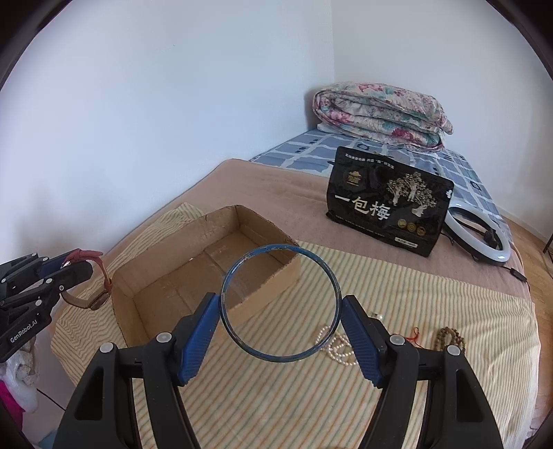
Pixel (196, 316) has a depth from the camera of 9.0cm.
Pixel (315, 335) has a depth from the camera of 25.0cm.
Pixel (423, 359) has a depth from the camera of 6.0cm.
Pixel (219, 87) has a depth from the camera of 51.0cm.
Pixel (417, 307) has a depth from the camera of 26.1cm.
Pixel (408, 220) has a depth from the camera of 33.2cm.
